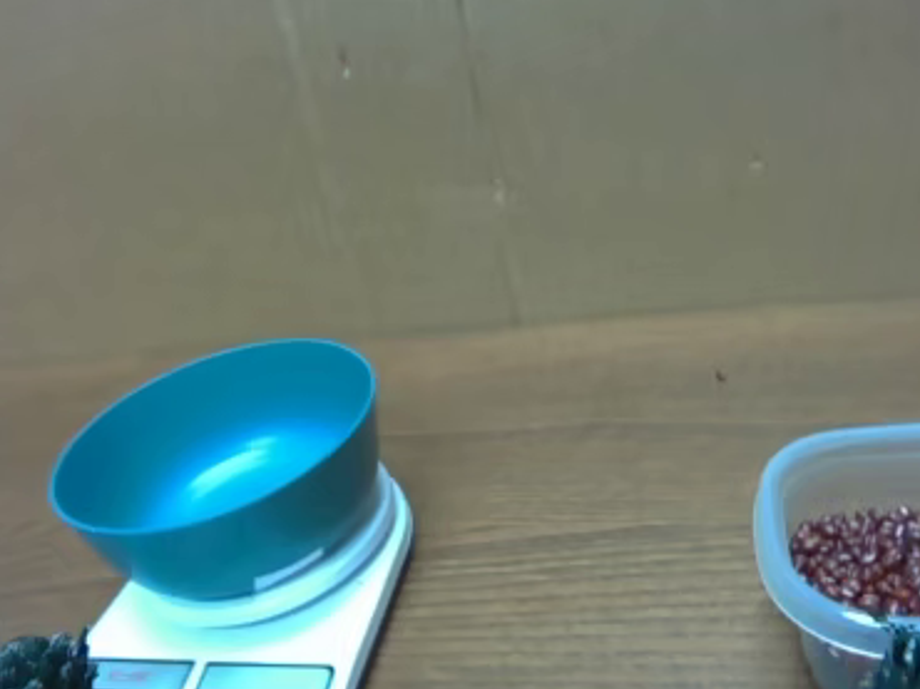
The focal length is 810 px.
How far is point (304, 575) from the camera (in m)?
0.388
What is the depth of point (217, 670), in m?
0.374
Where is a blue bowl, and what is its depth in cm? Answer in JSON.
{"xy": [217, 476], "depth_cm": 47.6}
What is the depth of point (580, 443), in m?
0.510
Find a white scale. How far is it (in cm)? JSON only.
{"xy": [227, 675], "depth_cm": 37.0}
